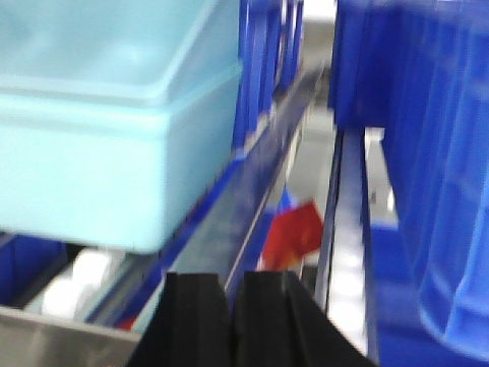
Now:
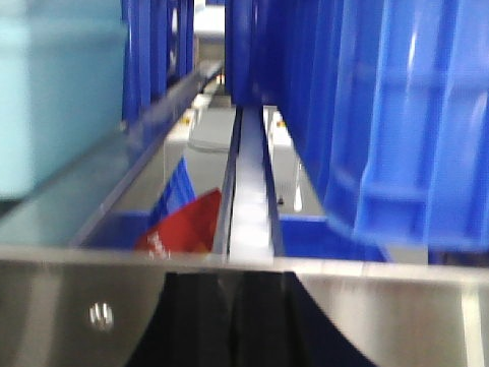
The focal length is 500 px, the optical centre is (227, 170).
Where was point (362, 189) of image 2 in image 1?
[455, 301]
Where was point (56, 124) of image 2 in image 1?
[181, 180]
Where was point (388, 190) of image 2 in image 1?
[481, 303]
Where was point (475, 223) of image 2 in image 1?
out of view
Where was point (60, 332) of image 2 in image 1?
out of view
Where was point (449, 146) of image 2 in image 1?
out of view
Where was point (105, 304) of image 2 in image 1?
out of view
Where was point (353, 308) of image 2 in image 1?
out of view
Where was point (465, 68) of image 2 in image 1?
out of view
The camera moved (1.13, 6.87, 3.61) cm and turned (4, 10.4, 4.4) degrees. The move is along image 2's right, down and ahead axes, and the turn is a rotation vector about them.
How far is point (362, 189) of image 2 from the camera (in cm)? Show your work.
In image 1: (455, 301)
Lens distortion: small
With the camera's turn undone = (455, 301) rotated by (-4, -10.4, -4.4) degrees = (366, 315)
Disparity in y = 315 - 189 = 126 px
Pixels from centre = 315 - 170 = 145 px
Depth = (focal length * move down - pixels from centre * move ahead) / disparity = (500 * 6.87 - 145 * 3.61) / 126 = (3435 - 523.45) / 126 = 2911.55 / 126 = 23.1 cm
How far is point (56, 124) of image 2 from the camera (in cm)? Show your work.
In image 1: (181, 180)
Lens distortion: small
With the camera's turn undone = (181, 180) rotated by (-4, -10.4, -4.4) degrees = (89, 223)
Disparity in y = 223 - 124 = 99 px
Pixels from centre = 223 - 170 = 53 px
Depth = (focal length * move down - pixels from centre * move ahead) / disparity = (500 * 6.87 - 53 * 3.61) / 99 = (3435 - 191.33) / 99 = 3243.67 / 99 = 32.8 cm
